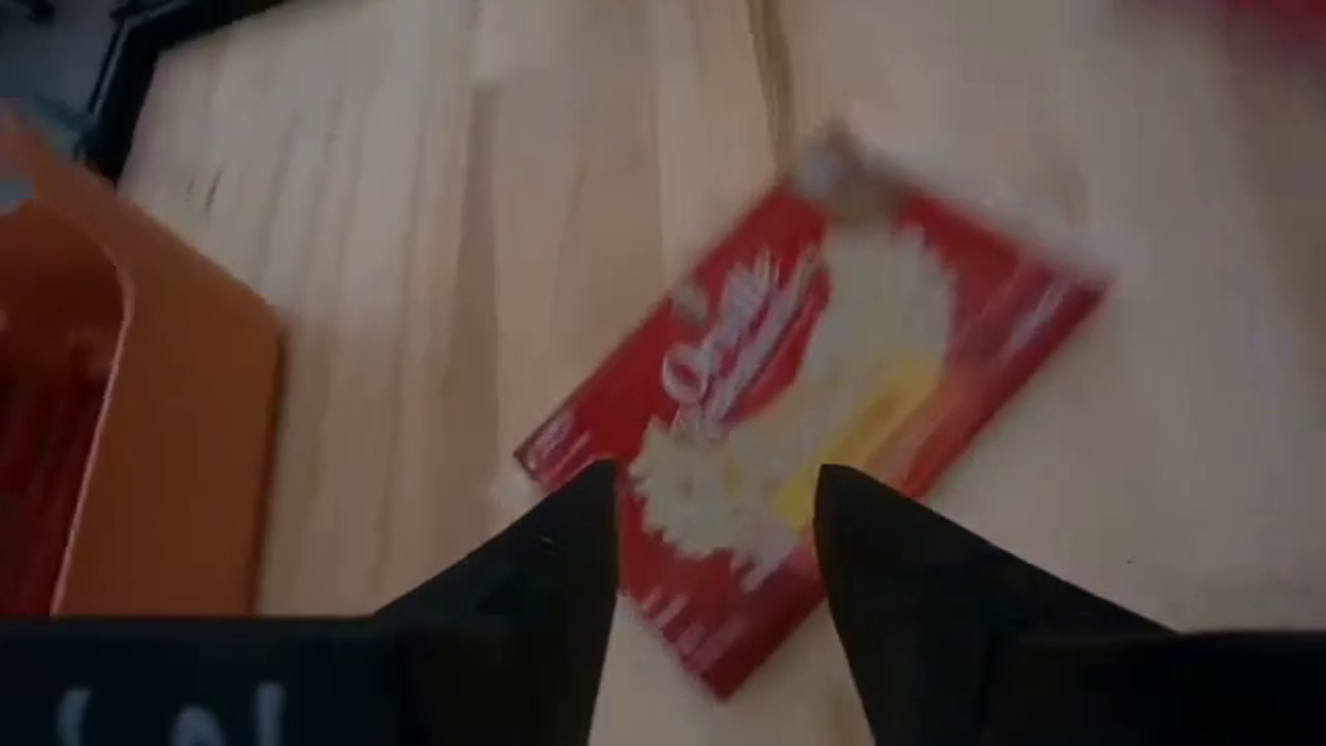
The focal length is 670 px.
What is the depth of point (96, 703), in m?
0.034
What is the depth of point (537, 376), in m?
0.257
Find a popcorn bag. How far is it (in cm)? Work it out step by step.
Pixel: (862, 320)
Opposite edges: (690, 277), (917, 495)
Size in pixels = √((917 − 690)² + (495 − 277)²) = 315 px
Physical size ≈ 10.4 cm
Depth = focal length × physical size ÷ size in pixels = 670 × 10.4 ÷ 315 = 22.1 cm
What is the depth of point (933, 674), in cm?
7.1
